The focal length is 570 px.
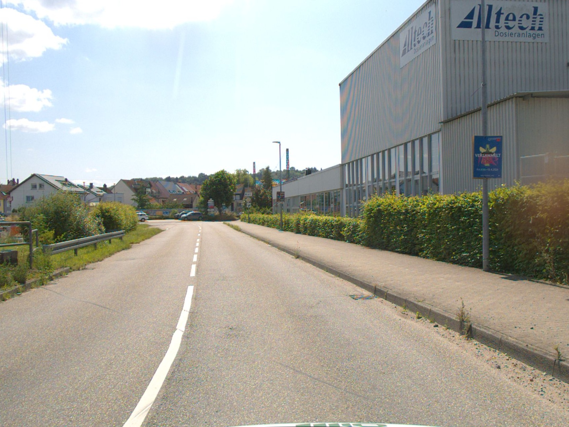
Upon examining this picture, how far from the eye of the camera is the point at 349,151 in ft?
117

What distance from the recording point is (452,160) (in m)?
20.7

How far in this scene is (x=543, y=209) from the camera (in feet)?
34.8

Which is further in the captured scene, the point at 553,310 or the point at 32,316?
the point at 32,316

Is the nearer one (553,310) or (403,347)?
(403,347)

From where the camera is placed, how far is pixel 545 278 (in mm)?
10220

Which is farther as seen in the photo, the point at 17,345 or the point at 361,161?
the point at 361,161

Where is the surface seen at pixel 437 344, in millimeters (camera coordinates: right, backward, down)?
(1805, -6706, 1469)

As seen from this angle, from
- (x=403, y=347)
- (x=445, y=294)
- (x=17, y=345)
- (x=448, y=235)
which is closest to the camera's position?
(x=403, y=347)

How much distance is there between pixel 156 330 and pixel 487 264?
7450mm

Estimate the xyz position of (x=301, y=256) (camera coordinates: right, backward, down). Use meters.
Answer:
(0.56, -19.48, 1.38)

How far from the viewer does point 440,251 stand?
49.8 ft

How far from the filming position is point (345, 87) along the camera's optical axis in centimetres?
3606

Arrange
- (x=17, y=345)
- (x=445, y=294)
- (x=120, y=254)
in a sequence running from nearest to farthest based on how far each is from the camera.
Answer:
1. (x=17, y=345)
2. (x=445, y=294)
3. (x=120, y=254)

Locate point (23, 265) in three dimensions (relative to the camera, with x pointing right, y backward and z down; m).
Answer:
(-5.75, -12.93, 1.10)

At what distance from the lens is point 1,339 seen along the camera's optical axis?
7.67 meters

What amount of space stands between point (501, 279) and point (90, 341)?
7270mm

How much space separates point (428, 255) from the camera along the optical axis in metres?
15.9

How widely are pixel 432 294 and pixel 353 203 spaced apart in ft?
84.4

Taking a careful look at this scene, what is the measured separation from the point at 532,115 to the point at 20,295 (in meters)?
13.8

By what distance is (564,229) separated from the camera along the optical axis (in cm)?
996

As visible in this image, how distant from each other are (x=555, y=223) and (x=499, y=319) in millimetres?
4168

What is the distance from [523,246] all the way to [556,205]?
128cm
